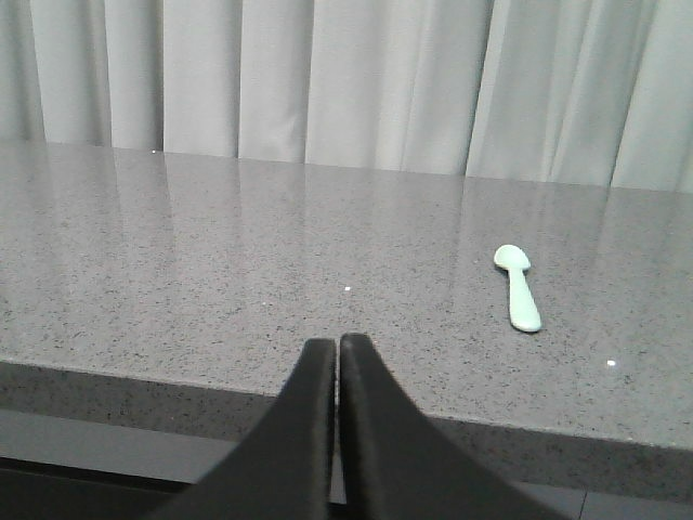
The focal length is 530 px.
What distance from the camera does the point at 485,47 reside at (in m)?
0.834

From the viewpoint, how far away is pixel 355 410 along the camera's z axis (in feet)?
0.291

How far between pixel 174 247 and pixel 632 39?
72.9 cm

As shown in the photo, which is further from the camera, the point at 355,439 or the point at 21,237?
the point at 21,237

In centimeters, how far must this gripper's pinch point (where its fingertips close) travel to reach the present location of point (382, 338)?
27.1

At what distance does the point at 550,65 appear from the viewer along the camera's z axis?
0.838 metres

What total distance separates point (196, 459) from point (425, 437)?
315 mm

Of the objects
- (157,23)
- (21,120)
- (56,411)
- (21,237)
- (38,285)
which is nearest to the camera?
(56,411)

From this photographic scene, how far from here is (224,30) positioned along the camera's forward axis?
2.872 feet

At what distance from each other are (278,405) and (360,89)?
2.754 feet

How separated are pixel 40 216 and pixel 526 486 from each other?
0.548 meters

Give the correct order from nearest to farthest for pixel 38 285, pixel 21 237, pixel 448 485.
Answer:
pixel 448 485 → pixel 38 285 → pixel 21 237

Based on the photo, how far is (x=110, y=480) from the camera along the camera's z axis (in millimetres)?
373

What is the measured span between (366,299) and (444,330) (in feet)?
0.236

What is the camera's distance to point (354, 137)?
2.982ft

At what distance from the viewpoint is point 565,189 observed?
0.833 m

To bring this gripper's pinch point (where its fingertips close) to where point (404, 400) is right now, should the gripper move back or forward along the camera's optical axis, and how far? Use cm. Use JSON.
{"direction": "back", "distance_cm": 3.1}

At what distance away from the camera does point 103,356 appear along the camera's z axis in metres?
0.350

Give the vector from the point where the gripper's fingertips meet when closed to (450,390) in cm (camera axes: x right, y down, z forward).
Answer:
(7.3, 6.3, 21.1)

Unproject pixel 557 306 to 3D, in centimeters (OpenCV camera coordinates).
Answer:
(18.7, 5.6, 44.9)

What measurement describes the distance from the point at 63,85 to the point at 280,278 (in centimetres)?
72.9

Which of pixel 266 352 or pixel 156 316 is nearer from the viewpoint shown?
pixel 266 352

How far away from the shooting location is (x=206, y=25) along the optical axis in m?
0.872

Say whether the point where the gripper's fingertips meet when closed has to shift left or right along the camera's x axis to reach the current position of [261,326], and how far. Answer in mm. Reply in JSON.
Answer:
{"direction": "left", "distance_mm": 51}

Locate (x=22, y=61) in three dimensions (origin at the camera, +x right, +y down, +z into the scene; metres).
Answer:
(-0.562, -0.322, 0.996)

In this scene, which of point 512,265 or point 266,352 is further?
point 512,265

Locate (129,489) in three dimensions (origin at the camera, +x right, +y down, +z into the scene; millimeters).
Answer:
(-135, 169, 368)
